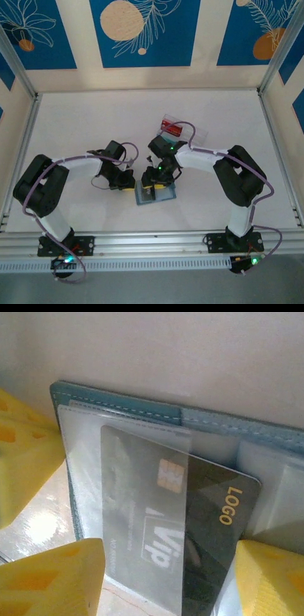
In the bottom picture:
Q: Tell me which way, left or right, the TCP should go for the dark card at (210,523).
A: right
